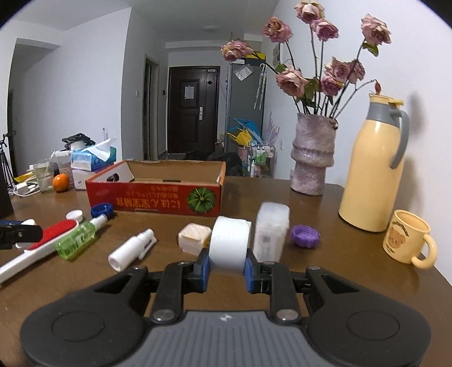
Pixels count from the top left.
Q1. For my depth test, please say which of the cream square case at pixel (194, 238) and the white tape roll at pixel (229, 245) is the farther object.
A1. the cream square case

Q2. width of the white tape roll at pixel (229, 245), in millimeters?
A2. 24 millimeters

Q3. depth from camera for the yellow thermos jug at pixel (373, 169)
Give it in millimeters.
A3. 373 millimeters

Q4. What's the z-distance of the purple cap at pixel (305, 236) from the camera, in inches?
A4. 14.2 inches

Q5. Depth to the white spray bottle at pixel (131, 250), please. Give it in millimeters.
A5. 289 millimeters

